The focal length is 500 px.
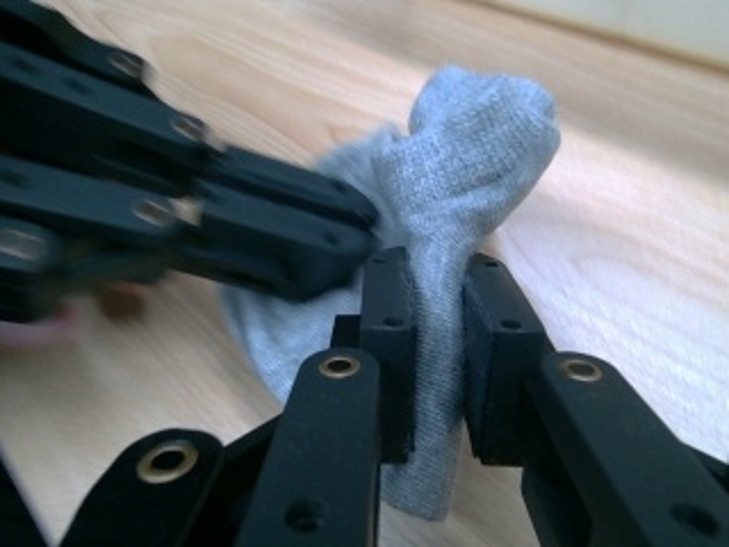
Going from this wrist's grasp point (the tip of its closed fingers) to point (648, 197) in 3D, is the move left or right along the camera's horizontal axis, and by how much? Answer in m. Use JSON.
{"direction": "right", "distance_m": 0.064}

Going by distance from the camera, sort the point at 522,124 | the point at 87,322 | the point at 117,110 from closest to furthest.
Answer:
1. the point at 522,124
2. the point at 117,110
3. the point at 87,322

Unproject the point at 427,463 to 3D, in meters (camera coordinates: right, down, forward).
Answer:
(0.011, 0.032, 0.083)

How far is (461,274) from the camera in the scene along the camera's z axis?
3.44 inches

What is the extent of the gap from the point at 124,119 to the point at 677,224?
0.449ft

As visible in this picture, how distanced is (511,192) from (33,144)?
0.332 ft

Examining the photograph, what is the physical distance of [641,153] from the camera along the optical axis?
0.141 meters

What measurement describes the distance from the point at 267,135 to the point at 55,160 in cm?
8.3

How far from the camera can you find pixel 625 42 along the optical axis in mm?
163

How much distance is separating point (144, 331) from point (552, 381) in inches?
4.92

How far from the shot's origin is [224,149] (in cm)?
10.4

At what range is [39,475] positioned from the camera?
0.439 feet

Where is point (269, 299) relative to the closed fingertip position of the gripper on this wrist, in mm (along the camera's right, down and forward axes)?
(-36, -1, 2)

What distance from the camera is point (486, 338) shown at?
0.238 ft

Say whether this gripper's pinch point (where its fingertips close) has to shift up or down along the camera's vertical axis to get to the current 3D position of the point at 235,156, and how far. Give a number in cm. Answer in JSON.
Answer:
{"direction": "up", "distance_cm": 3.0}

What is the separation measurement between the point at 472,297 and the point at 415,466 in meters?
0.030

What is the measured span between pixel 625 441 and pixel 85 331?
0.154m

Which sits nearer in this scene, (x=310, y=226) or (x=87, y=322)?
(x=310, y=226)

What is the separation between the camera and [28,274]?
3.33 inches

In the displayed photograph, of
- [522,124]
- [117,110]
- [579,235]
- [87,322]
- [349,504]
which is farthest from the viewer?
[87,322]

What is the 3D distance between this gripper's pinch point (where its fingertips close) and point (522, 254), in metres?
0.037

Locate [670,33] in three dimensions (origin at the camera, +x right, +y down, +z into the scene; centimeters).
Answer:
(9.5, -7.5, 14.8)

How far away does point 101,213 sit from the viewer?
3.70 inches

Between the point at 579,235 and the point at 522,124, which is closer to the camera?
the point at 522,124

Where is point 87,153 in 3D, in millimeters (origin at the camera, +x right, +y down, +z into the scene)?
(-61, -26, 112)

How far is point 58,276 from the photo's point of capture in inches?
3.54
